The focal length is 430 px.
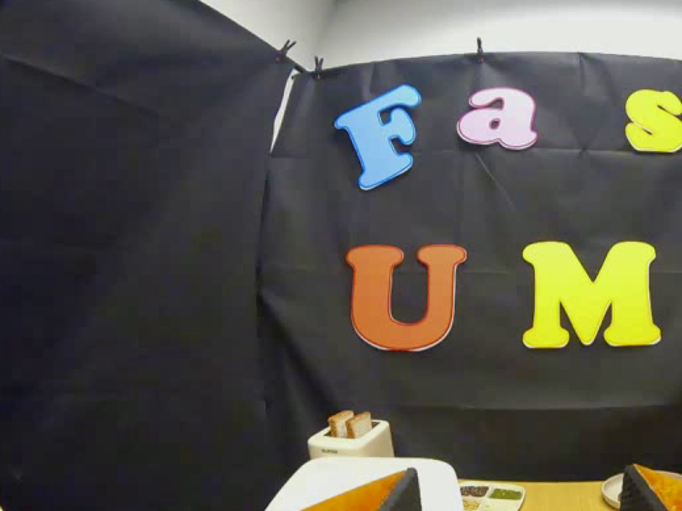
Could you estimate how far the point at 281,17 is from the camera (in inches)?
70.97

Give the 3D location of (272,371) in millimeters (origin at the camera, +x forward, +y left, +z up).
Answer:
(1107, 206, -337)

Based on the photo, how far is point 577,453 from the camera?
2.455ft

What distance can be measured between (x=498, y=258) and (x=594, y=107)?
0.573 metres

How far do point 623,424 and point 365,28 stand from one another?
2.218 m

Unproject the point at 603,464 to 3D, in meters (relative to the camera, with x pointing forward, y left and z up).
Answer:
(0.712, -0.556, -0.560)

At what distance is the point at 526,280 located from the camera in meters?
0.922

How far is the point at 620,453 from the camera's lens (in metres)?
0.700

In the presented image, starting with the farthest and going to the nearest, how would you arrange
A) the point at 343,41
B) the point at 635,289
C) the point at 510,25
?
the point at 343,41 > the point at 510,25 > the point at 635,289

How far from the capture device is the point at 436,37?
1.717 metres

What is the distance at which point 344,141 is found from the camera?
1238mm

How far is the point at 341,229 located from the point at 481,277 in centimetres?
41.2

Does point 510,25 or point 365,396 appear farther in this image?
point 510,25

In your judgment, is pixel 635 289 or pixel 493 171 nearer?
pixel 635 289

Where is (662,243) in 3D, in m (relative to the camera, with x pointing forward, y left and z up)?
(0.791, -0.761, 0.049)

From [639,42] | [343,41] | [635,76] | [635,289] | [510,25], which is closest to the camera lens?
[635,289]

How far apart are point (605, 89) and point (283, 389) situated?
51.62 inches

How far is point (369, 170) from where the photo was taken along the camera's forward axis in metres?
1.167

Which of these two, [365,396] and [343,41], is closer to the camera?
[365,396]

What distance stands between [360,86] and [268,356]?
945mm

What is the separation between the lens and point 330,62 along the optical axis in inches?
54.42

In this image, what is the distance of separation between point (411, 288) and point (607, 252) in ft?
1.632

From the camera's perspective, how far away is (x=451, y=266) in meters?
1.006
